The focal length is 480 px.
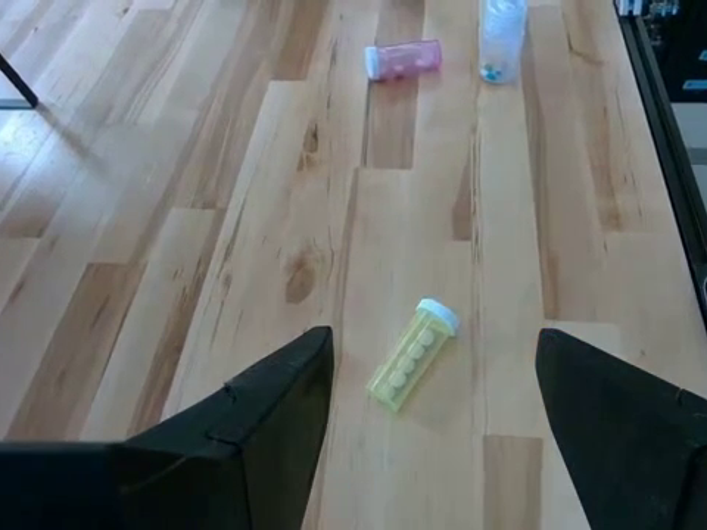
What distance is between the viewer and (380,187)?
1.149ft

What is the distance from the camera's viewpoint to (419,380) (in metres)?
0.271

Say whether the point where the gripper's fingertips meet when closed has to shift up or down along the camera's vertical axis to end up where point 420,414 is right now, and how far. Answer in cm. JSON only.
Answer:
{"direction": "down", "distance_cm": 6.3}

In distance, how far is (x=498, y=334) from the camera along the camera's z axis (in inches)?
10.97

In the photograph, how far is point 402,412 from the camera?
0.263 meters

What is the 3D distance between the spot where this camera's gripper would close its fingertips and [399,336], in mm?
181

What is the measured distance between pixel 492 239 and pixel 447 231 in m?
0.031

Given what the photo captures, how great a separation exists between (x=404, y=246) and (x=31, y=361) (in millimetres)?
243

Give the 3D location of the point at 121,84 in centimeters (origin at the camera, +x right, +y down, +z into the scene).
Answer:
(-20.8, -16.3, 45.1)

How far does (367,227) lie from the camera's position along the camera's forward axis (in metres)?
0.333

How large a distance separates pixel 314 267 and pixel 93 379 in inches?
5.82

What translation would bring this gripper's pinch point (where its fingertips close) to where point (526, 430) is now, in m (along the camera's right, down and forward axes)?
(0.072, 0.070, 0.141)

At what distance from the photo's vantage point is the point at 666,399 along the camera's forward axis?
67 mm

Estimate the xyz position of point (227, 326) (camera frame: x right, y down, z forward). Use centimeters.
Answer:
(-7.8, 3.8, 30.7)

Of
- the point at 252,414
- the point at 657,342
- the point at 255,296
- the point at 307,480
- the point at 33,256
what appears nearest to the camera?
the point at 252,414

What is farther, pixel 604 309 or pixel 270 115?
pixel 270 115

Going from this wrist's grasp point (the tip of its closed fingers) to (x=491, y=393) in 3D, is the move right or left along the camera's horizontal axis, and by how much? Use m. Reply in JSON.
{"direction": "right", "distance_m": 0.056}

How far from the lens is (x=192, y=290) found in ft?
1.064

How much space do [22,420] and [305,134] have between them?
0.870 ft

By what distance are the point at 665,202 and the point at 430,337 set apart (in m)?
0.193

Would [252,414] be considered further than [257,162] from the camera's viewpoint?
No

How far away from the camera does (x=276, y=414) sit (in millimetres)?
69

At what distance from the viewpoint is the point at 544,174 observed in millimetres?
337

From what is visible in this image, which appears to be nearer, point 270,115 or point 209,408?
point 209,408

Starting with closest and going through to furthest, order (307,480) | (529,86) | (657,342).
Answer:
(307,480)
(657,342)
(529,86)

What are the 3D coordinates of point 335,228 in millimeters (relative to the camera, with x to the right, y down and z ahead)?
(-12, -25, 336)

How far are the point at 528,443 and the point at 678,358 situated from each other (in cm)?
10.3
